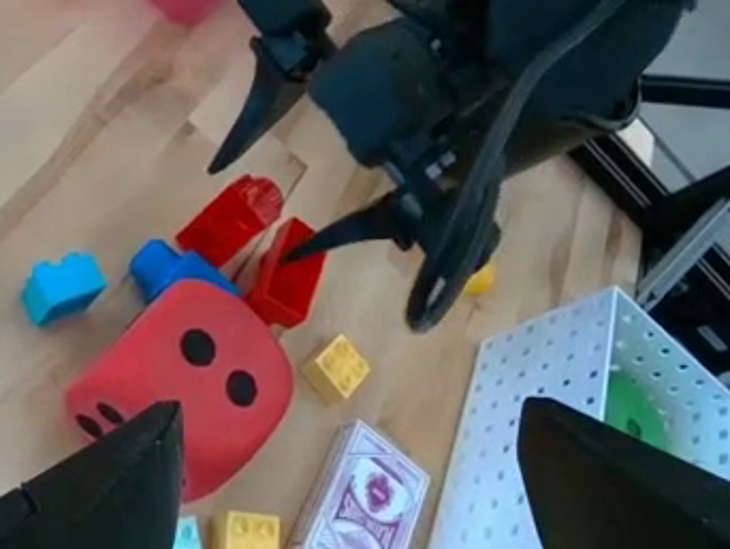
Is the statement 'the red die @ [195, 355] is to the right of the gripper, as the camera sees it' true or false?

false

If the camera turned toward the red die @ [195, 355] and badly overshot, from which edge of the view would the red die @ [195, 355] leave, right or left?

right

